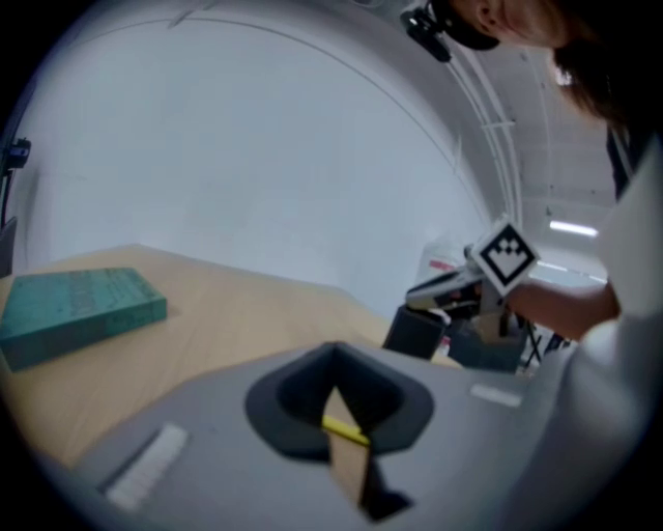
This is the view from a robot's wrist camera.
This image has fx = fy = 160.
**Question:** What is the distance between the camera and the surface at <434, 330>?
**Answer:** Roughly 21.0 centimetres

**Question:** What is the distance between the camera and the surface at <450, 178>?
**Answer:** Roughly 119.8 centimetres

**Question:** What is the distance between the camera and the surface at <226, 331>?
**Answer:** Roughly 21.8 centimetres

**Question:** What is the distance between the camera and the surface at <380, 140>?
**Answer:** Roughly 77.5 centimetres

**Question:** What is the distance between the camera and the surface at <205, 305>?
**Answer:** Roughly 26.0 centimetres

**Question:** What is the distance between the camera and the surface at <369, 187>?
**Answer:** Roughly 80.5 centimetres

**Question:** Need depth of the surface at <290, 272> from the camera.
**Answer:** Roughly 70.8 centimetres

